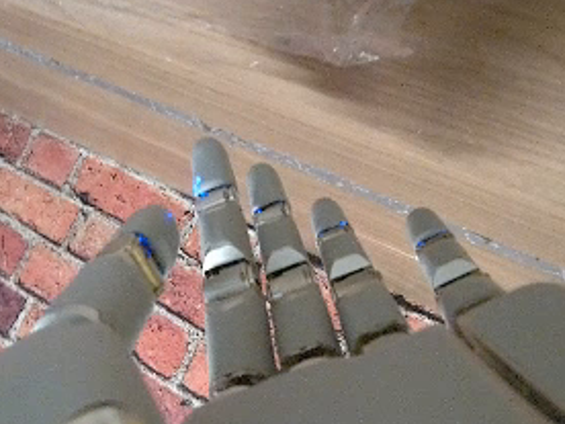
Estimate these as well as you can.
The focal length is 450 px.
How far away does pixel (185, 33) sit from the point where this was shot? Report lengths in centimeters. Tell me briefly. In this image, the depth of pixel (185, 33) is roughly 22.9 cm.
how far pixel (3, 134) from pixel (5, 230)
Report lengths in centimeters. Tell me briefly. From pixel (3, 134) to pixel (5, 230) it is 14.4 cm.
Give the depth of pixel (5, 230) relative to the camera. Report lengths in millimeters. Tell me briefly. The camera sees pixel (5, 230) at a depth of 643 mm.
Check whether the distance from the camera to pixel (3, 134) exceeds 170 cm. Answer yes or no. No
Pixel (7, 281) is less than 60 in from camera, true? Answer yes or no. Yes
